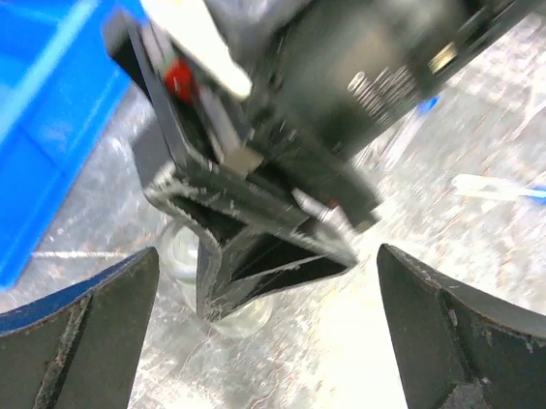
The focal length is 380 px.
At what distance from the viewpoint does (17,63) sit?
0.306 metres

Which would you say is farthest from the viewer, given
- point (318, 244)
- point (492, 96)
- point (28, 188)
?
point (492, 96)

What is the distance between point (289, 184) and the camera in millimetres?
119

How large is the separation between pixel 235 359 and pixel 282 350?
30mm

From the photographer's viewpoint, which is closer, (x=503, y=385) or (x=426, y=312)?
(x=503, y=385)

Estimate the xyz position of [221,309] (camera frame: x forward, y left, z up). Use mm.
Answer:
(177, 24, -49)

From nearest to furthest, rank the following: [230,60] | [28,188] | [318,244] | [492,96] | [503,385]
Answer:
[503,385]
[230,60]
[318,244]
[28,188]
[492,96]

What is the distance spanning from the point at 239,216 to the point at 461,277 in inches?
9.07

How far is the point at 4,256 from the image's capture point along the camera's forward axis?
232 millimetres

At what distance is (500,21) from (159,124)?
0.096 metres

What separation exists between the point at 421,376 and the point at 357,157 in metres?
0.217

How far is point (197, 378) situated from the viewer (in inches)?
9.25

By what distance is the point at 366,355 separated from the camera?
0.814 feet

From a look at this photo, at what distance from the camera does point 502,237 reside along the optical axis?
289 millimetres

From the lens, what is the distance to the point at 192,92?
9.9 cm

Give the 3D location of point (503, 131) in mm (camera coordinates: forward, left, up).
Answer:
(327, -200, 63)

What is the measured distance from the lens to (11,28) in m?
0.274

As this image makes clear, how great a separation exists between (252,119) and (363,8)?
0.045 metres

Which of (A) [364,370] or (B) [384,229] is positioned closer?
(A) [364,370]

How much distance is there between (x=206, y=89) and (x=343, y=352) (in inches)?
8.17

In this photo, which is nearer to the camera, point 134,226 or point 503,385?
point 503,385

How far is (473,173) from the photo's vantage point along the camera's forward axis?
0.309m

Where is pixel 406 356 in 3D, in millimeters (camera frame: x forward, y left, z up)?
(120, -42, -48)
